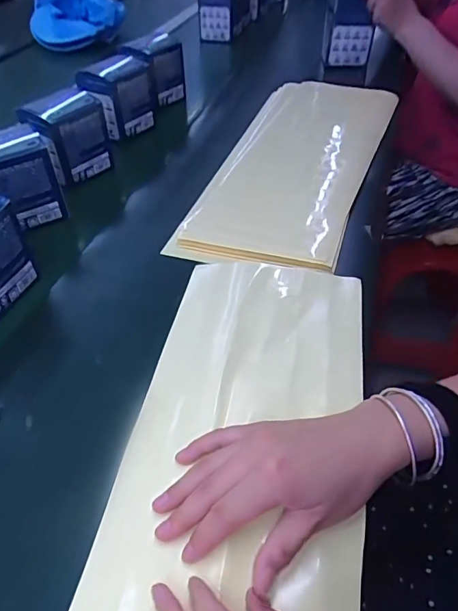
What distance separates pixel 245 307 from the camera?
40.1 cm

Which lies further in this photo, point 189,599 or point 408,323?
point 408,323

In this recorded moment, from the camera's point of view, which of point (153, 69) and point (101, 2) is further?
point (101, 2)

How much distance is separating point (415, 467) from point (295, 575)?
100 millimetres

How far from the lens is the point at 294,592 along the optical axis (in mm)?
247

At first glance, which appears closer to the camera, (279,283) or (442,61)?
(279,283)

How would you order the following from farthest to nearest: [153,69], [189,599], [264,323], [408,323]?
[408,323]
[153,69]
[264,323]
[189,599]

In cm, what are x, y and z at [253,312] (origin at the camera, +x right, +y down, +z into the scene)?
(2.2, 0.7, 40.1)

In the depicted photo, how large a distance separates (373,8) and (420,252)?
1.555 feet

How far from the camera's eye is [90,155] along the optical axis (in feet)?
1.896

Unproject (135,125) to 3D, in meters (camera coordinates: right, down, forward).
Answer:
(-0.146, -0.278, 0.672)

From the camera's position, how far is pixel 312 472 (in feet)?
0.810

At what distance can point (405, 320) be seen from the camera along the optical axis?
56.78 inches

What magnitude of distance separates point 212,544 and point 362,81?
3.048ft

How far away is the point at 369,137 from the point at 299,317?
1.791 feet

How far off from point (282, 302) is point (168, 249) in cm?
14.5

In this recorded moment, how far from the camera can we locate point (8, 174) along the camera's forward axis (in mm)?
459

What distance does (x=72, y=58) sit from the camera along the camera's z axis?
103.4 centimetres

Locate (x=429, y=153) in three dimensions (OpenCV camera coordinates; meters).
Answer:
(0.392, -0.297, 0.892)

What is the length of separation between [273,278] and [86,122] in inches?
13.11

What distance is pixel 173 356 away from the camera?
43.3cm

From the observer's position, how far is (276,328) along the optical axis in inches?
15.80

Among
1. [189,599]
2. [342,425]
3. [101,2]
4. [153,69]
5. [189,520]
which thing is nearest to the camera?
[189,599]
